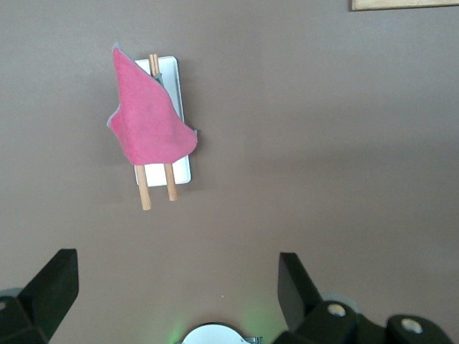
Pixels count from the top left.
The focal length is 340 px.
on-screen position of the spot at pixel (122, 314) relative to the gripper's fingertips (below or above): below
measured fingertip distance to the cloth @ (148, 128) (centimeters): 37.8
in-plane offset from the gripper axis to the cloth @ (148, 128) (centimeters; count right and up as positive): -7.1, 5.3
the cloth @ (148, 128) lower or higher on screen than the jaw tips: higher
